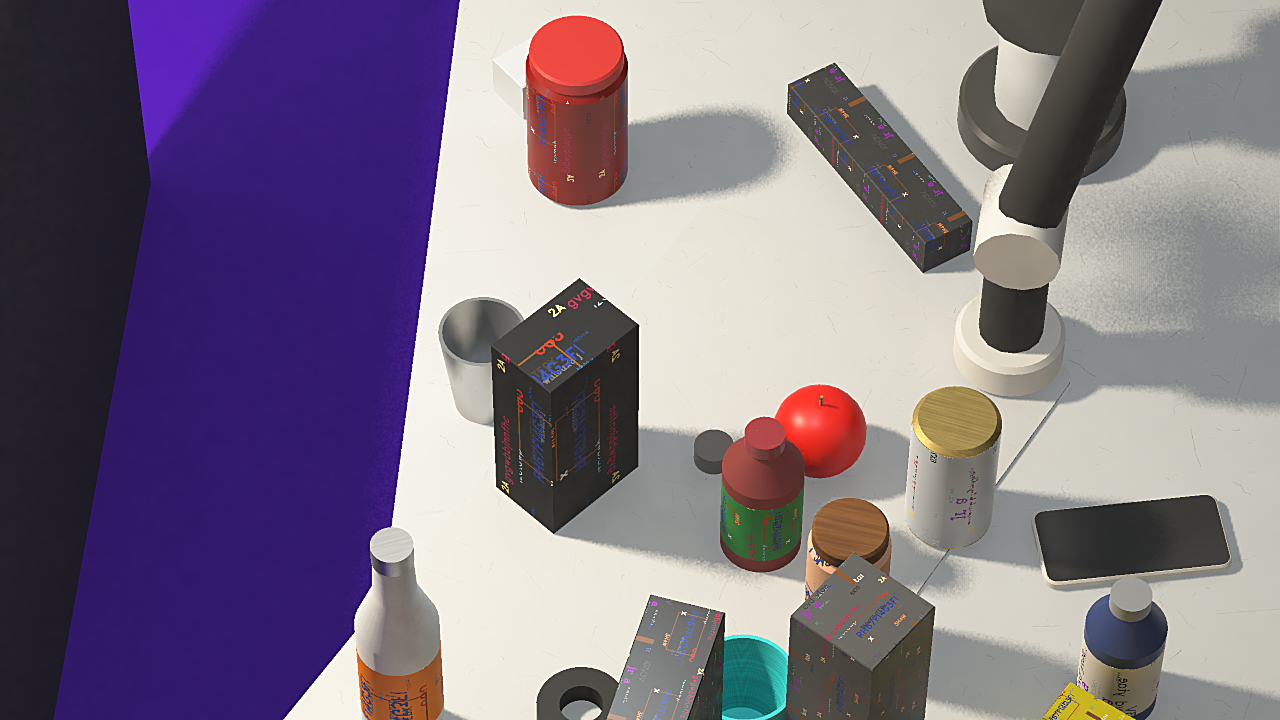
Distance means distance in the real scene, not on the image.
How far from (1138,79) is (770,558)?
0.584 meters

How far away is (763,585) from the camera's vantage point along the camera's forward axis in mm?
3329

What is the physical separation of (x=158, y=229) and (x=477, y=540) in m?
1.129

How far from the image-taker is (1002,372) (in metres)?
3.414

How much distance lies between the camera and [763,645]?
3.208m

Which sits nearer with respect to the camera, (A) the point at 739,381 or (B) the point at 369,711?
(B) the point at 369,711

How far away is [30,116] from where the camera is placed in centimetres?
374.7

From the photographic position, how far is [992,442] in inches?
128.47

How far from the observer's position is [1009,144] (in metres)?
3.555

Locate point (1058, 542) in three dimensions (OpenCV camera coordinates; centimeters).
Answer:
(31.4, 13.7, 334.8)

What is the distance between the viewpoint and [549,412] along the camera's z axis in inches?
127.57

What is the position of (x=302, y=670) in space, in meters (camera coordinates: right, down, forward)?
(-0.308, 0.283, 4.072)

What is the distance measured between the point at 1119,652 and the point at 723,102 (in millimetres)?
668

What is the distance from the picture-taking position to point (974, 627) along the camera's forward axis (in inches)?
130.30

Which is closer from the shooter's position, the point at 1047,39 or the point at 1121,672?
the point at 1121,672

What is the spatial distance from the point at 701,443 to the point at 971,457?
0.773 feet

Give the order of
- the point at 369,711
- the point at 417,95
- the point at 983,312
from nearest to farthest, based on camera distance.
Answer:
the point at 369,711 → the point at 983,312 → the point at 417,95
